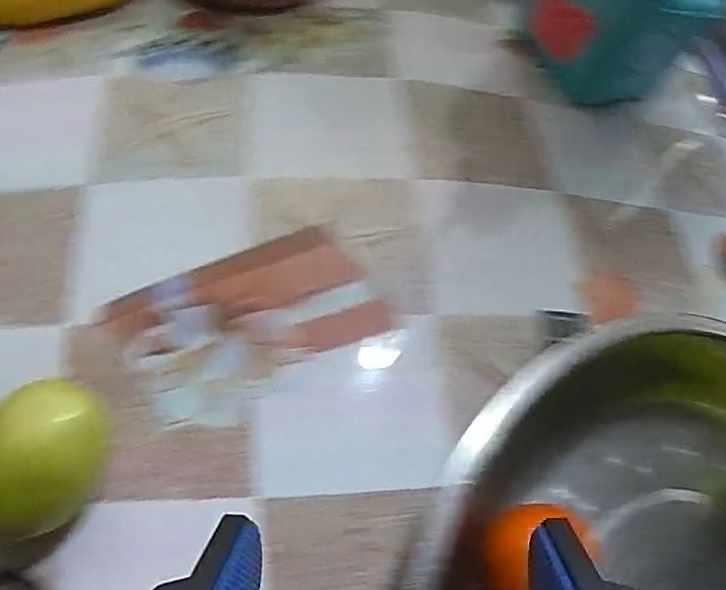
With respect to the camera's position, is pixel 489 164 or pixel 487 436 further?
pixel 489 164

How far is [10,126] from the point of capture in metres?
0.23

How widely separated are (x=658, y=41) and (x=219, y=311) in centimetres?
24.2

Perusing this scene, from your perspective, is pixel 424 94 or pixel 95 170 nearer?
pixel 95 170

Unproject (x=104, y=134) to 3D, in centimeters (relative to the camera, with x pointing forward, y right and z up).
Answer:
(23.7, -11.0, 7.1)

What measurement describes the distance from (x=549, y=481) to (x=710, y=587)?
8.7cm

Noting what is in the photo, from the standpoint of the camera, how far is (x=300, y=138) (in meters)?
0.25

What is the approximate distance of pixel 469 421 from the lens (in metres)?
0.21

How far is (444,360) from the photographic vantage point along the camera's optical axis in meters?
0.21

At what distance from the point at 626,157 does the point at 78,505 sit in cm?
28.7

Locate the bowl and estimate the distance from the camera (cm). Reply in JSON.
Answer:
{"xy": [586, 364], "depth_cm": 19.1}

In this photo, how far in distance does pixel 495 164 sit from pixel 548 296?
6.7 centimetres

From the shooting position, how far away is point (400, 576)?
17.8 cm

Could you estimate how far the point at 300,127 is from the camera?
0.25m

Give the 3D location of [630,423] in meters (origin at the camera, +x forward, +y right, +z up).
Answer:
(0.213, 0.103, -0.047)

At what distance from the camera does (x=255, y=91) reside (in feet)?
0.85

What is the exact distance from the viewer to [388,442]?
19.8 centimetres

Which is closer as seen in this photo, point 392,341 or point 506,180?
point 392,341
